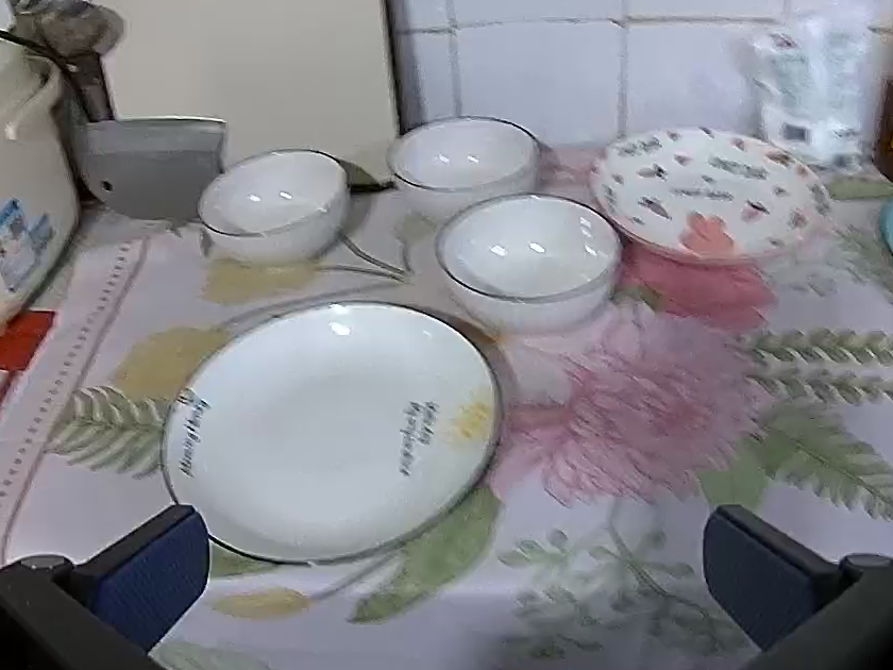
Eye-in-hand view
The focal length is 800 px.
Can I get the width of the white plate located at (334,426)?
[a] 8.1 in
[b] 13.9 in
a
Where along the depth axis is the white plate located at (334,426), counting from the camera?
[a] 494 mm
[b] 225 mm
a
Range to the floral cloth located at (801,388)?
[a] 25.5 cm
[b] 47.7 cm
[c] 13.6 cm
b
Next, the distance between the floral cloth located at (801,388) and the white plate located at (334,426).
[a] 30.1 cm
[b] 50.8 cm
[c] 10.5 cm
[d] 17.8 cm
a
